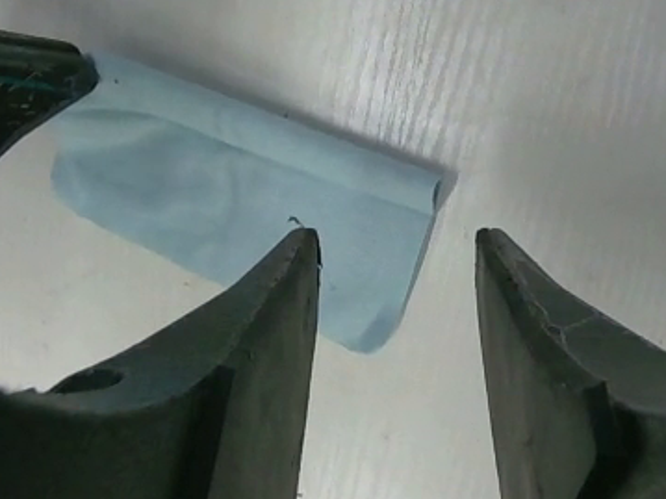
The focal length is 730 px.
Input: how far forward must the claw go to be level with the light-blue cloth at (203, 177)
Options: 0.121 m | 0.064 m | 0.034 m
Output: 0.064 m
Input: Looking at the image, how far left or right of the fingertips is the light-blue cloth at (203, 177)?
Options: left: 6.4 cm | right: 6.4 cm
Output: left: 6.4 cm
